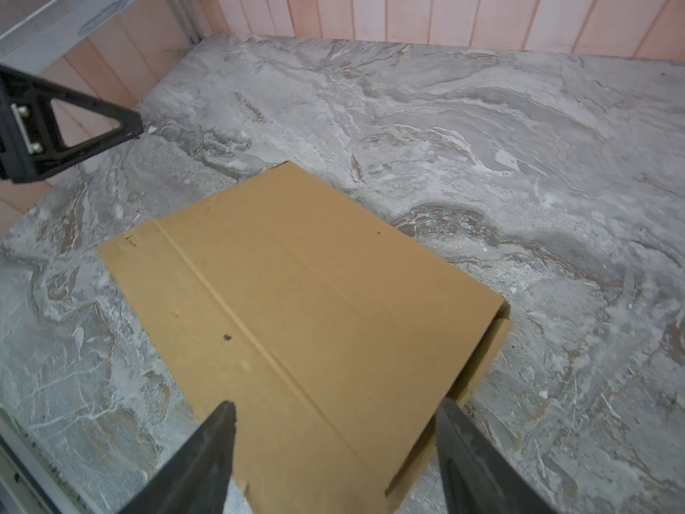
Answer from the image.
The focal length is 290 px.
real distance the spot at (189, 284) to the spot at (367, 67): 45.4 centimeters
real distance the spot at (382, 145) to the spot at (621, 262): 28.5 centimeters
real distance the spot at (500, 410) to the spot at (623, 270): 17.4 centimeters
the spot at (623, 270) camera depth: 27.7 centimeters
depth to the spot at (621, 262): 28.1 centimeters
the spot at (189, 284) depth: 21.8 centimeters
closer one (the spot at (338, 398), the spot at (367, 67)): The spot at (338, 398)
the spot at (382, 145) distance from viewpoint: 40.2 centimeters
